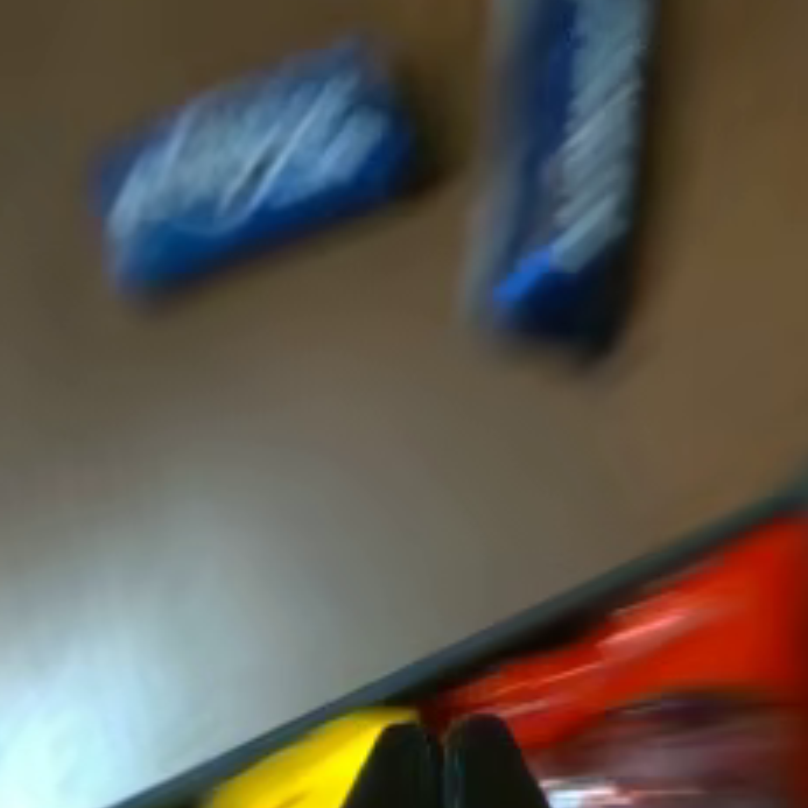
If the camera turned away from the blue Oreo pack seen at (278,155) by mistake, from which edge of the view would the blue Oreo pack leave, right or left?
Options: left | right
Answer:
left
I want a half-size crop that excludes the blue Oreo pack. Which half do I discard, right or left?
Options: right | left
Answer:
left
